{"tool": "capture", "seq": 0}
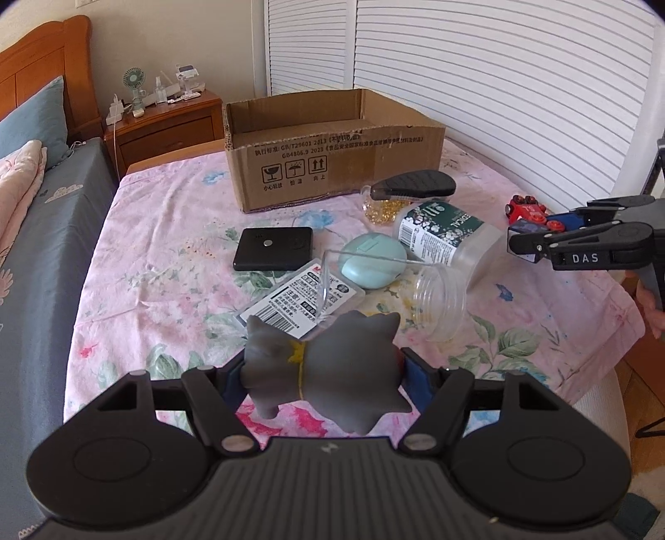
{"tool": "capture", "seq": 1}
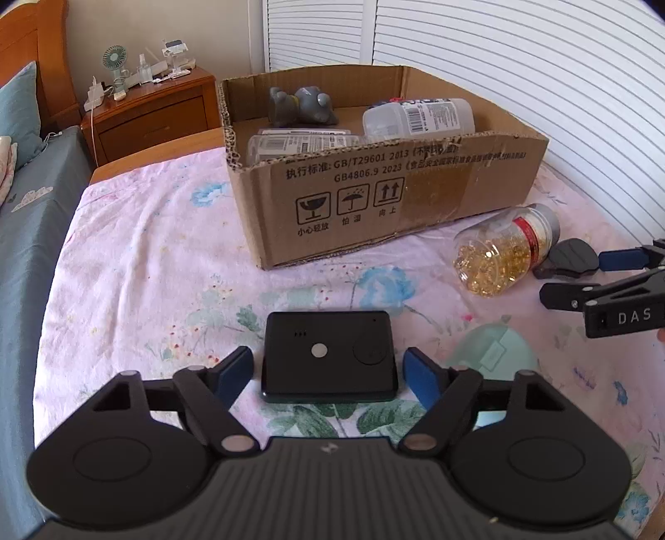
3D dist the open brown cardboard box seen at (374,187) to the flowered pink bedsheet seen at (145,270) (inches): 6.6
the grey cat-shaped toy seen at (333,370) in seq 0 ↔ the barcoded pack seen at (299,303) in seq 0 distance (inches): 4.3
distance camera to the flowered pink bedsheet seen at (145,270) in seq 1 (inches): 7.7
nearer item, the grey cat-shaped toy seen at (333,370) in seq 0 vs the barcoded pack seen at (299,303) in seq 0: grey cat-shaped toy
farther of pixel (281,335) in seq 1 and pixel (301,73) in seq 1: pixel (301,73) in seq 1
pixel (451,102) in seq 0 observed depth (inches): 21.8
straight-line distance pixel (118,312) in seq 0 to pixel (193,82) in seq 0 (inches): 50.1
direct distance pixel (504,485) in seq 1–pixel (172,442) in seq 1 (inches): 2.7
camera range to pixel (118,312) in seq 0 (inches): 8.9
